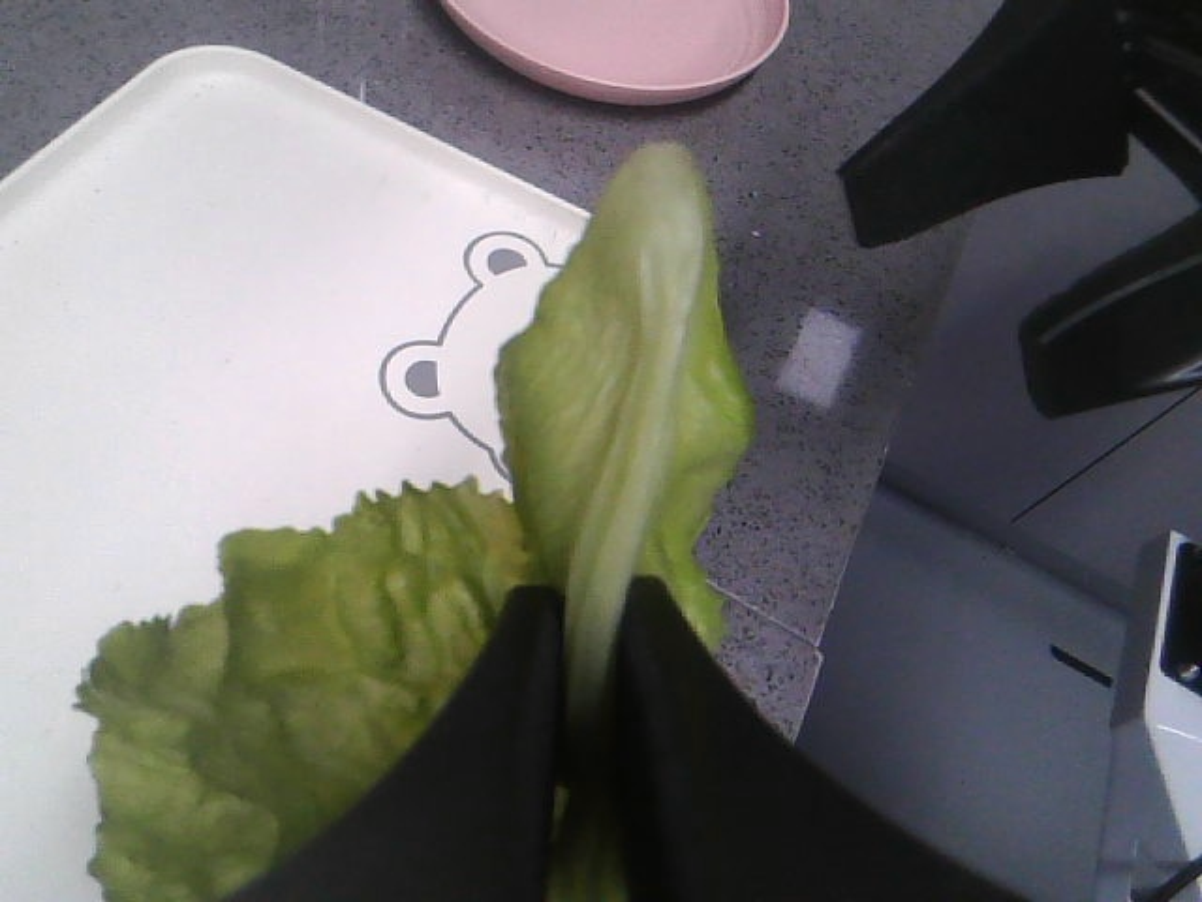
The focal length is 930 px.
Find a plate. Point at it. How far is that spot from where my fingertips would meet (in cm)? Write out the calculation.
Where the fingertips would meet: at (579, 642), depth ~ 12.0 cm
Plate: at (615, 51), depth ~ 47.9 cm
Ahead = object depth - fingertip depth = 47.9 - 12.0 = 35.9 cm
Right of the fingertips ~ 1.9 cm
Down from the fingertips ~ -21.4 cm
Total distance = sqrt(ahead**2 + right**2 + down**2) = sqrt(35.9**2 + 1.9**2 + (-21.4)**2) = 41.8 cm
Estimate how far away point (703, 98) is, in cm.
48.1
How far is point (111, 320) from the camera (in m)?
0.34
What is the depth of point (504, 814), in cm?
6.9
